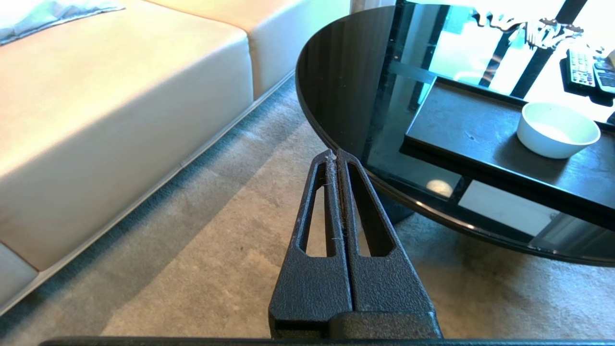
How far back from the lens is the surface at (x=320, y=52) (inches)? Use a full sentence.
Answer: The distance from the camera to the surface at (x=320, y=52) is 31.4 in.
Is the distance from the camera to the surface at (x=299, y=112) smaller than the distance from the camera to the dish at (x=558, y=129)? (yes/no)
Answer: no
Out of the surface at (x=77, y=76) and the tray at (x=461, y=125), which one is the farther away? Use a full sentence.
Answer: Between the surface at (x=77, y=76) and the tray at (x=461, y=125), the one lying at greater depth is the surface at (x=77, y=76).
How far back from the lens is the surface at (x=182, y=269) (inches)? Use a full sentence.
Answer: From the look of it, the surface at (x=182, y=269) is 34.0 in from the camera.
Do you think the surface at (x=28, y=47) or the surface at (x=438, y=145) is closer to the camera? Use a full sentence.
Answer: The nearer to the camera, of the surface at (x=28, y=47) and the surface at (x=438, y=145), is the surface at (x=438, y=145).
